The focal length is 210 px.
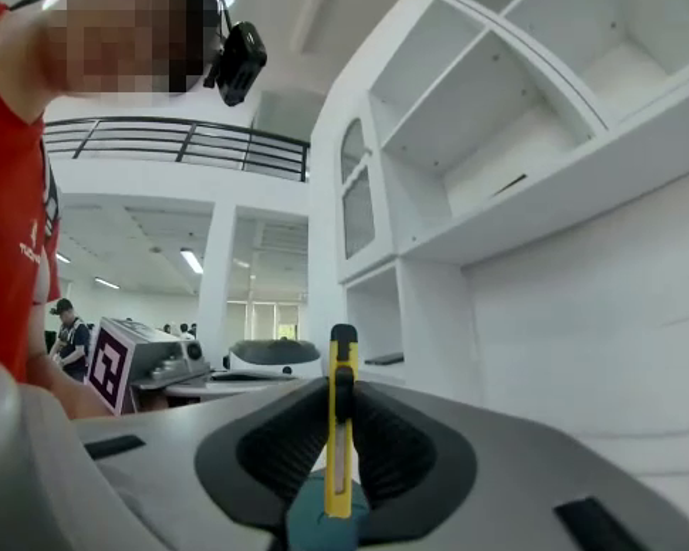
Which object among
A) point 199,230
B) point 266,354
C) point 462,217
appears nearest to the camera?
point 462,217

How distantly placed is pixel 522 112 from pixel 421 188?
0.34 metres

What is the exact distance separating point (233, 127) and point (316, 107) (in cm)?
145.8

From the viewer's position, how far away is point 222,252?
175.6 centimetres

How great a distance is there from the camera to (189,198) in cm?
172.7

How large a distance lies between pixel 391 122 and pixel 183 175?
215.6 centimetres

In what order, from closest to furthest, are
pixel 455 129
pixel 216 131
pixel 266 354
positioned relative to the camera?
1. pixel 455 129
2. pixel 266 354
3. pixel 216 131

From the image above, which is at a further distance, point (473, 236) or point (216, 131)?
point (216, 131)

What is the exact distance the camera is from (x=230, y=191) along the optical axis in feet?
6.24

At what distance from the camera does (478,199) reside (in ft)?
1.66

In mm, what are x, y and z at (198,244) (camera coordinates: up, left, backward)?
(460, 2273, -2949)

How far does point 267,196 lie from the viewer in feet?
6.74

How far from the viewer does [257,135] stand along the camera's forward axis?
7.740ft

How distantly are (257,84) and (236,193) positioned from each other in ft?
7.67

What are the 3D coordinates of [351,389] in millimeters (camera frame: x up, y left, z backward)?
(-59, -3, -103)

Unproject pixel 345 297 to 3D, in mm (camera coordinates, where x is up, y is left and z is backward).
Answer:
(-69, -4, -664)

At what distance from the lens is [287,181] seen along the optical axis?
2188 mm

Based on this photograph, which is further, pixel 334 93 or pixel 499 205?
pixel 334 93

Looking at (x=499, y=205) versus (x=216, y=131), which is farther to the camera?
(x=216, y=131)

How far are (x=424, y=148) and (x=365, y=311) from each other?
0.52 meters

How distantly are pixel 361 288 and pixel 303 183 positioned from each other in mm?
1994

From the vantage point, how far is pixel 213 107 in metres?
2.39

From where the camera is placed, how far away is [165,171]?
1662 mm
